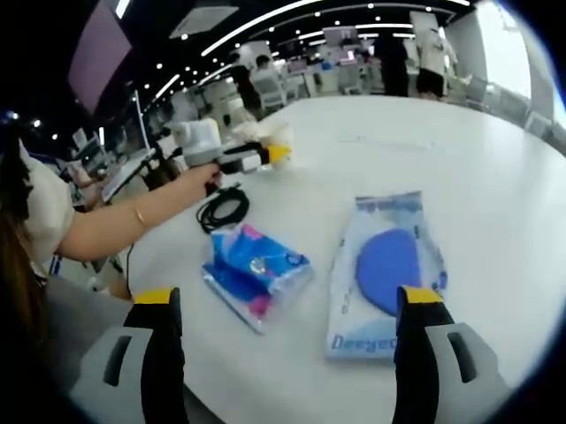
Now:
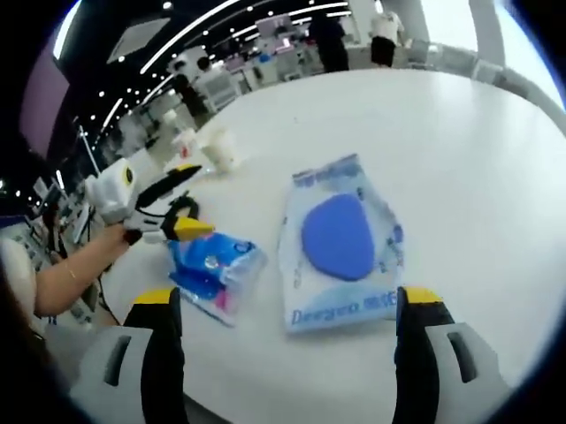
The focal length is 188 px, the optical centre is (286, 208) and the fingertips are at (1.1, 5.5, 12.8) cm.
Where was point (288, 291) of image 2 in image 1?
[335, 314]
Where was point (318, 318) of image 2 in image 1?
[359, 347]
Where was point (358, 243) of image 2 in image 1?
[408, 281]
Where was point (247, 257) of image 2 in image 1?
[298, 271]
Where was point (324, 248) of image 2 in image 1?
[375, 279]
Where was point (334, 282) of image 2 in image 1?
[380, 315]
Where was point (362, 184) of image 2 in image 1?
[419, 222]
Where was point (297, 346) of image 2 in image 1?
[334, 372]
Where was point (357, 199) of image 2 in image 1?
[413, 236]
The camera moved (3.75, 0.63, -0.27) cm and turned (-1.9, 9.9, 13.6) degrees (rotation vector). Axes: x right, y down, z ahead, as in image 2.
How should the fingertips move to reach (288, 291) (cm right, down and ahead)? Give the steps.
Match in image 1: (335, 314)
Lens distortion: too large to triangulate
Estimated depth ≈ 16.0 cm
Right of the camera ≈ 0.2 cm
Down from the camera ≈ 7.5 cm
Offset = (right, down, depth) - fingertips = (0.2, 7.5, 16.0) - (1.1, 5.5, 12.8) = (-0.9, 2.0, 3.2) cm
Is that point where the fingertips would close? no
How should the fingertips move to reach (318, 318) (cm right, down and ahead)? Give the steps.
Match in image 1: (359, 347)
Lens distortion: too large to triangulate
Estimated depth ≈ 12.9 cm
Right of the camera ≈ 2.5 cm
Down from the camera ≈ 8.7 cm
Offset = (right, down, depth) - fingertips = (2.5, 8.7, 12.9) - (1.1, 5.5, 12.8) = (1.4, 3.2, 0.1) cm
Is that point where the fingertips would close? no
